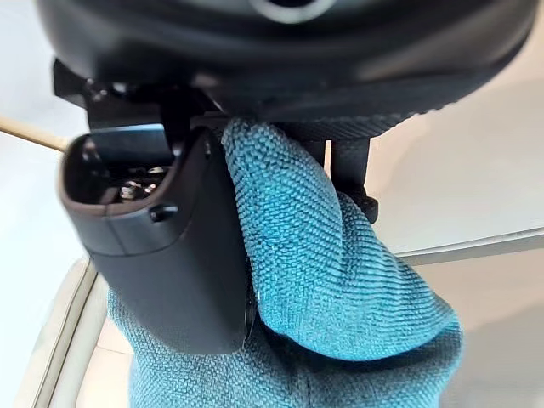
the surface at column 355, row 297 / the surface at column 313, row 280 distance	13 millimetres
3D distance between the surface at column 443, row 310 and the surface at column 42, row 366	641 millimetres
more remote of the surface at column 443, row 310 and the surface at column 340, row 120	the surface at column 443, row 310
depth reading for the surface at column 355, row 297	69 millimetres
